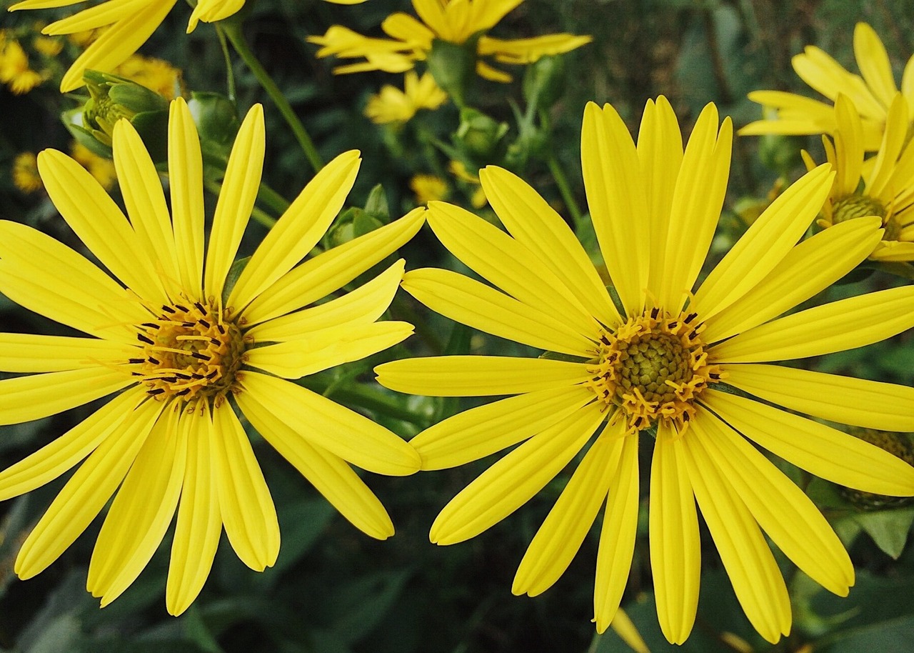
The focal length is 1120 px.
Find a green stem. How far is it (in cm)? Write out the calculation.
Pixel: (273, 92)
Endpoints: (226, 23), (320, 167)
Apparent span = √((320 - 226)² + (167 - 23)²) = 172 px
Actual span ≈ 3.3 cm
Depth = focal length · actual span / apparent span = 1120 · 3.3 / 172 = 21.5 cm
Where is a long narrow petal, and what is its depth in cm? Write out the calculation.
Pixel: (674, 539)
Endpoints: (665, 424), (679, 643)
Apparent span = √((679 - 665)² + (643 - 424)²) = 219 px
Actual span ≈ 3.6 cm
Depth = focal length · actual span / apparent span = 1120 · 3.6 / 219 = 18.4 cm
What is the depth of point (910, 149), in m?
0.21
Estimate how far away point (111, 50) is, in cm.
20.8
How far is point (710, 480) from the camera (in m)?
0.18
